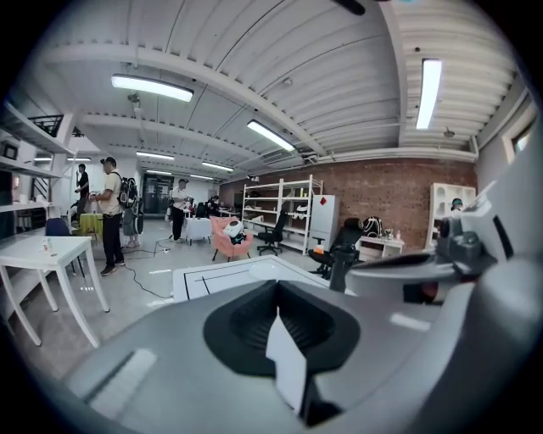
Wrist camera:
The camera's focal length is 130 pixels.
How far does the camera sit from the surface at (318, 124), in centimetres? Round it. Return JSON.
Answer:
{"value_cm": 214}
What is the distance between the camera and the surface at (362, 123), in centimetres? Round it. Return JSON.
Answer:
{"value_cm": 180}
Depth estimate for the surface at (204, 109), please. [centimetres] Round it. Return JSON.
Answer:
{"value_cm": 177}
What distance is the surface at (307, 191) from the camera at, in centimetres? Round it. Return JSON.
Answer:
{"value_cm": 365}
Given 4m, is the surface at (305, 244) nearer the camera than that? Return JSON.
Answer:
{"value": true}
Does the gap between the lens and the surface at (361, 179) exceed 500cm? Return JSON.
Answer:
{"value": false}
